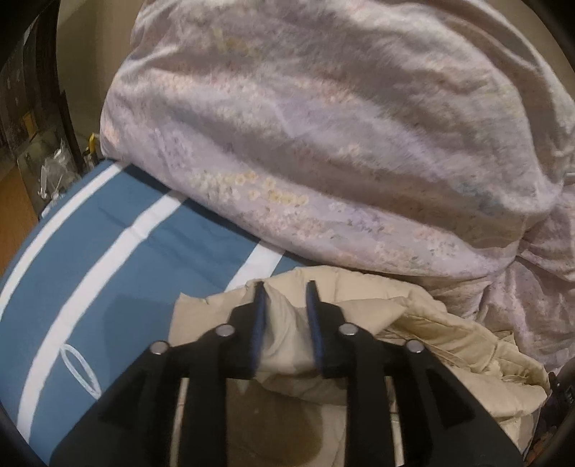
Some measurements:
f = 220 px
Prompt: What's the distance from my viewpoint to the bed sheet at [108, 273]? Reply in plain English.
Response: Relative to the camera, the bed sheet at [108, 273] sits at a depth of 16.5 centimeters.

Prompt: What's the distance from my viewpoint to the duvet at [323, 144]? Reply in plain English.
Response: Relative to the camera, the duvet at [323, 144] sits at a depth of 16.2 centimeters.

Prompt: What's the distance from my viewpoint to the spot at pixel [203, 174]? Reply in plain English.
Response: Relative to the camera, the spot at pixel [203, 174] sits at a depth of 20.0 centimeters.

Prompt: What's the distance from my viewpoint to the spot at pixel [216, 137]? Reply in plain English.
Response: Relative to the camera, the spot at pixel [216, 137] sits at a depth of 18.5 centimeters.

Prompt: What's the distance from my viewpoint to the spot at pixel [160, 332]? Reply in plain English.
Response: Relative to the camera, the spot at pixel [160, 332] sits at a depth of 15.2 centimeters.

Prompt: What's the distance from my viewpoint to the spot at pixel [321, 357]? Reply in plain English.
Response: Relative to the camera, the spot at pixel [321, 357] sits at a depth of 6.9 centimeters.

